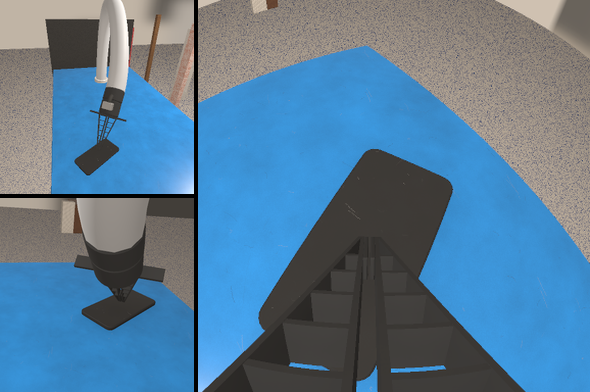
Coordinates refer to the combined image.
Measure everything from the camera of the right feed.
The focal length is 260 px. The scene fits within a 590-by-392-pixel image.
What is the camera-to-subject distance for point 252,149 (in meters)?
0.191

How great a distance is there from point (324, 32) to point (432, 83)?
1.025 meters

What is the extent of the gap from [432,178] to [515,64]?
223.6cm

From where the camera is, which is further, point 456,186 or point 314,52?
point 314,52

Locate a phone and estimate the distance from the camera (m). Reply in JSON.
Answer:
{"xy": [367, 209], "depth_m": 0.167}

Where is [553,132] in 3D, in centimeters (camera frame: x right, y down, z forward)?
(102.6, -40.0, 138.6)

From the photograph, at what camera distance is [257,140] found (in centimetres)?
19.7

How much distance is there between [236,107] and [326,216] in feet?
0.544

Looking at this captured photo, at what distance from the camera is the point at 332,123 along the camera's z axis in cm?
21.7

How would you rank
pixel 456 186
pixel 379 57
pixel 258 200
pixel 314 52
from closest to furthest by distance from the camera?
pixel 258 200, pixel 456 186, pixel 379 57, pixel 314 52

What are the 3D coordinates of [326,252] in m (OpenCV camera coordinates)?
(-0.041, 0.034, 0.148)

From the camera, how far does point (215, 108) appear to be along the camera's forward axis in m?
0.213

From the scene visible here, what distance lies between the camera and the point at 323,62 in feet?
0.895

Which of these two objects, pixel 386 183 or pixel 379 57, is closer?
pixel 386 183

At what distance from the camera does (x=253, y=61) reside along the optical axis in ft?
4.547

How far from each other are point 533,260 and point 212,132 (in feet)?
0.989

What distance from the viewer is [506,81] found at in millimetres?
1620

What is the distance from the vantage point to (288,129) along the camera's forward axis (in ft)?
0.681
